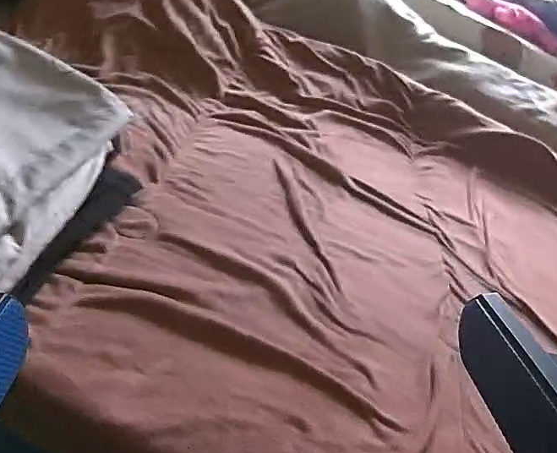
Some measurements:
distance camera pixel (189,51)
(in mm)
850 mm
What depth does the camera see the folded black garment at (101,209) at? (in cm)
49.9 cm
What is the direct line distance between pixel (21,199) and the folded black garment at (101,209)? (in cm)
14.8 cm
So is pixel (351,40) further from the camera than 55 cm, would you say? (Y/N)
Y
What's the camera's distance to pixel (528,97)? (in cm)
128.8 cm
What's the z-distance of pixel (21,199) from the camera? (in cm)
35.2 cm
